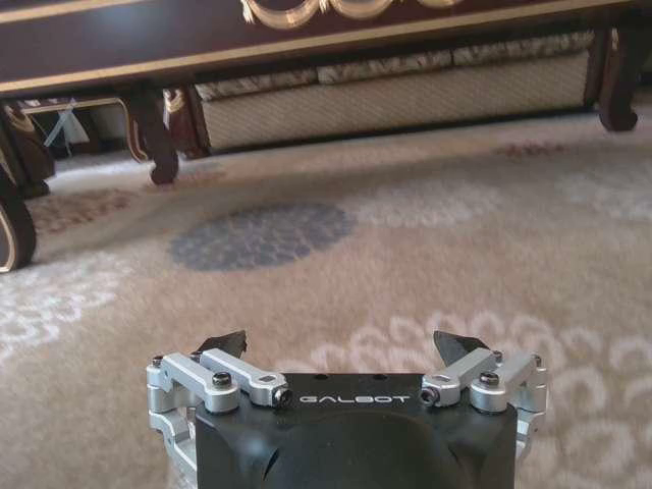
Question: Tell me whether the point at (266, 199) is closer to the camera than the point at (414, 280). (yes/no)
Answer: No.

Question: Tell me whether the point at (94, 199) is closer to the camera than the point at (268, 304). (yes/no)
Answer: No.

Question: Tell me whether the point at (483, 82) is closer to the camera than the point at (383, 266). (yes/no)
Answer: No.

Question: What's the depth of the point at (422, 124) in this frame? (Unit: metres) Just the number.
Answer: 1.750

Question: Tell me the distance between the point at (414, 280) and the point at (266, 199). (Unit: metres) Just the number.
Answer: 0.588

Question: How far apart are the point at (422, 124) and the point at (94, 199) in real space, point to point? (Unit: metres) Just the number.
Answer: 1.326

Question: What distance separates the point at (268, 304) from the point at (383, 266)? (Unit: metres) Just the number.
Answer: 0.174

